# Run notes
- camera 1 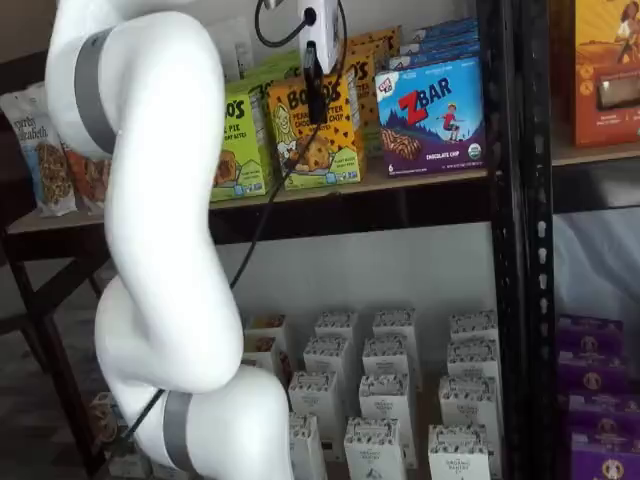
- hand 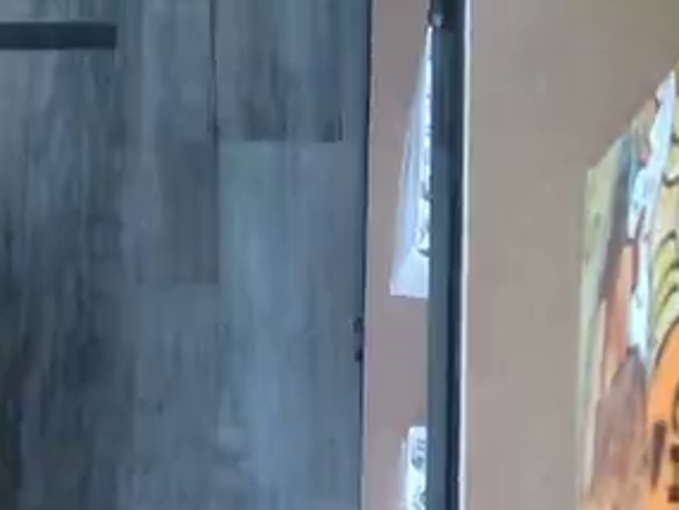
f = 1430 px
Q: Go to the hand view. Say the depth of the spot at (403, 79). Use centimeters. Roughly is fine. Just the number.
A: 97
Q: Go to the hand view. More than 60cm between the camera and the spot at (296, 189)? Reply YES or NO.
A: YES
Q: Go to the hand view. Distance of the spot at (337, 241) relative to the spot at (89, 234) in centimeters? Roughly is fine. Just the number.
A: 17
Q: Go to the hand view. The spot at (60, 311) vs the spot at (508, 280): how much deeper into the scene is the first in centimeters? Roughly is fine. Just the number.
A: 75
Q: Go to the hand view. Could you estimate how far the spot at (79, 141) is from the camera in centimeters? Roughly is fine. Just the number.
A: 103
